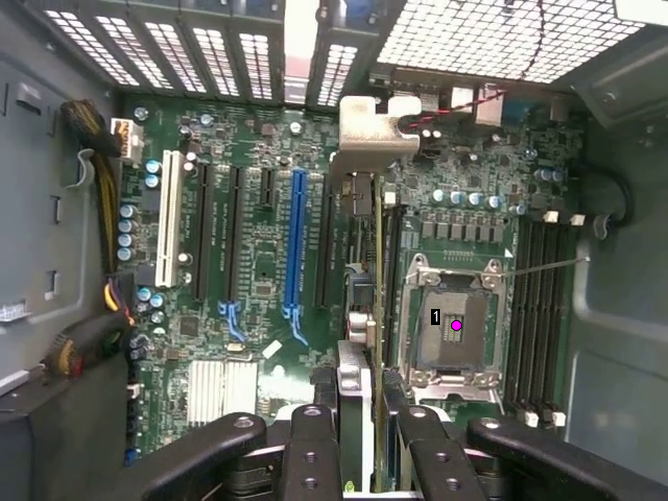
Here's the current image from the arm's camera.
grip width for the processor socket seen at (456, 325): 8 centimeters
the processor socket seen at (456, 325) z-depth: 29 centimeters
